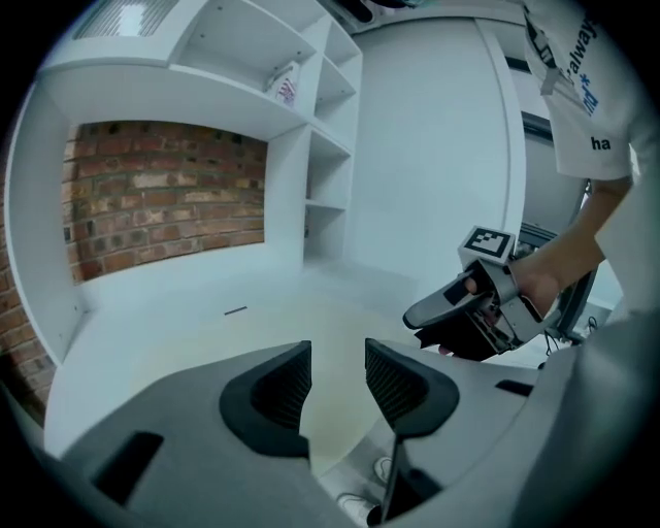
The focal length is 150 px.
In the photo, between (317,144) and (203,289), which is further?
(317,144)

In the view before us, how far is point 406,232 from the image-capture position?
60.8 cm

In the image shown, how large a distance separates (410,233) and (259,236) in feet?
2.194

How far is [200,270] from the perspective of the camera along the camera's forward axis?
40.7 cm

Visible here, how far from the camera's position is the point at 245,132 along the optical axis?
401 mm

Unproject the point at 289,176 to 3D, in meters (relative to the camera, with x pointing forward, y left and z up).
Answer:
(0.467, 0.163, 0.291)

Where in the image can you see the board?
(335, 357)

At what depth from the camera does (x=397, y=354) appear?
0.080 m

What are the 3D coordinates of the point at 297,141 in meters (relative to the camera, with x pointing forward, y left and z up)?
(0.417, 0.131, 0.393)

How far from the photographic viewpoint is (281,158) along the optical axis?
1.549 feet

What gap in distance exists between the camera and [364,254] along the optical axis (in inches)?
28.71

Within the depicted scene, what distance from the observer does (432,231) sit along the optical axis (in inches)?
21.85

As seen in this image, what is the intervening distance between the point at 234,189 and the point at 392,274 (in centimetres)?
74.0

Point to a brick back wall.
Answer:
(165,206)

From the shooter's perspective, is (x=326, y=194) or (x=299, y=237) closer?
(x=299, y=237)

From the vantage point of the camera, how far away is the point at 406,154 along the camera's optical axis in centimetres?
56.5

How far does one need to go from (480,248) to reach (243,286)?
0.549 metres

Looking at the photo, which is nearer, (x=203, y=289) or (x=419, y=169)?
(x=203, y=289)

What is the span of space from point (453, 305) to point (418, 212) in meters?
0.531
